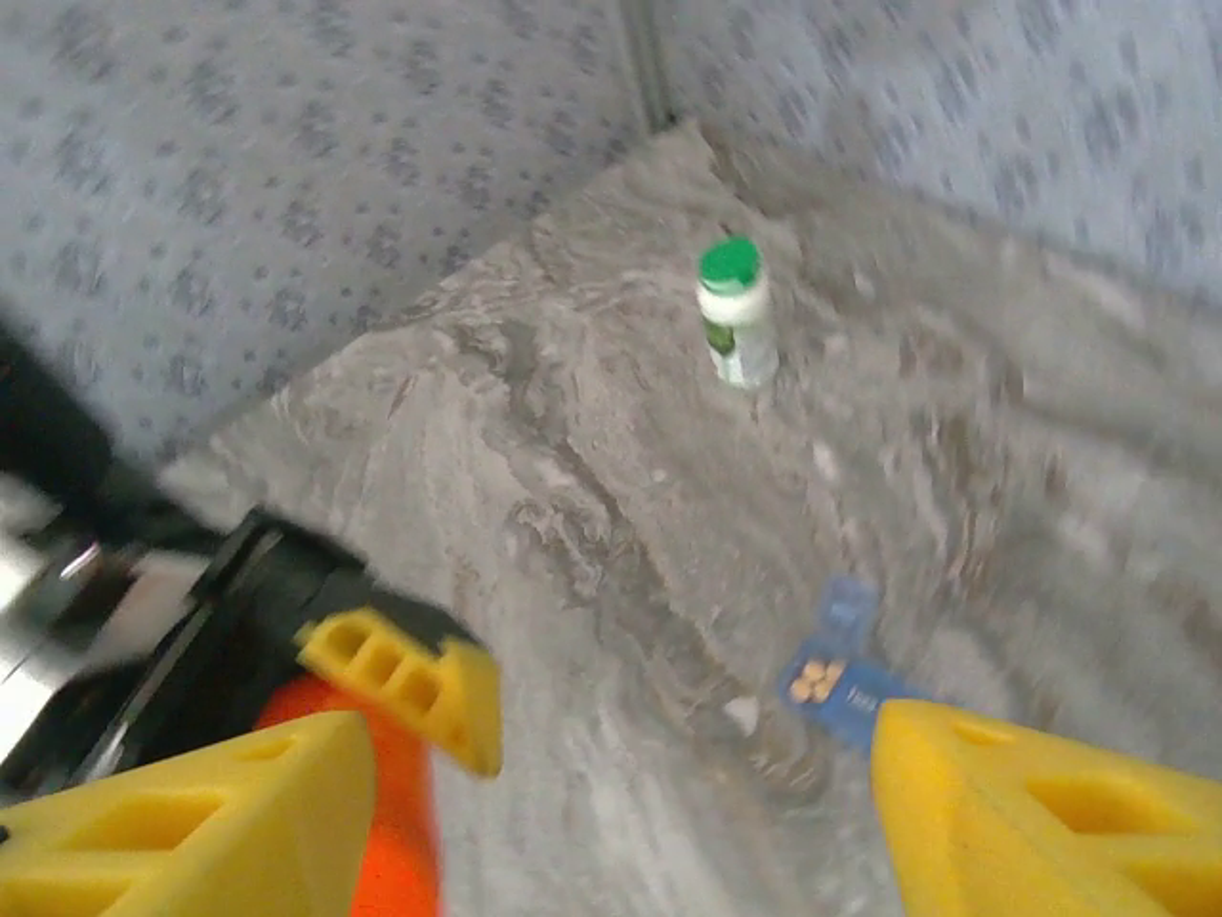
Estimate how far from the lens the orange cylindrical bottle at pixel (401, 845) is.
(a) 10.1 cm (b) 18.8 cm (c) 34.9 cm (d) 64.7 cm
b
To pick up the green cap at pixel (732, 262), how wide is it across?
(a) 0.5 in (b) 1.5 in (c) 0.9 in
b
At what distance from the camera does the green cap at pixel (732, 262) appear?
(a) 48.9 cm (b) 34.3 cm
a
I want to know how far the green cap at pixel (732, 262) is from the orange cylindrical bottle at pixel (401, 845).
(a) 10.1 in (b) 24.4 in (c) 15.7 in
c
